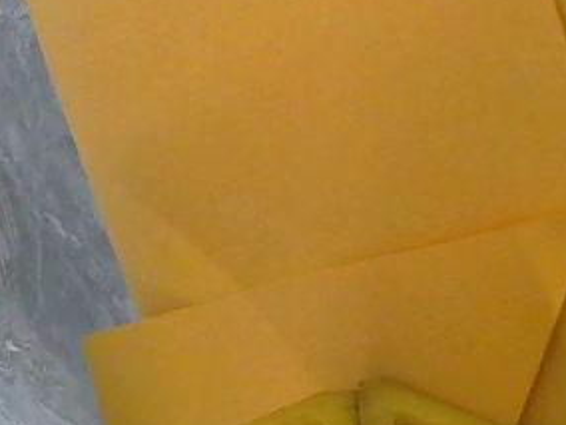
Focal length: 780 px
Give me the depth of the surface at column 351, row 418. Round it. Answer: 8cm
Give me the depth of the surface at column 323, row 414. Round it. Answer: 8cm
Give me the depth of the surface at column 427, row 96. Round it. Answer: 8cm
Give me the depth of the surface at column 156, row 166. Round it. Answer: 12cm
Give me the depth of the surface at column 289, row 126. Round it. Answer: 9cm
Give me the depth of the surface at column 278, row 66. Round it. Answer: 9cm
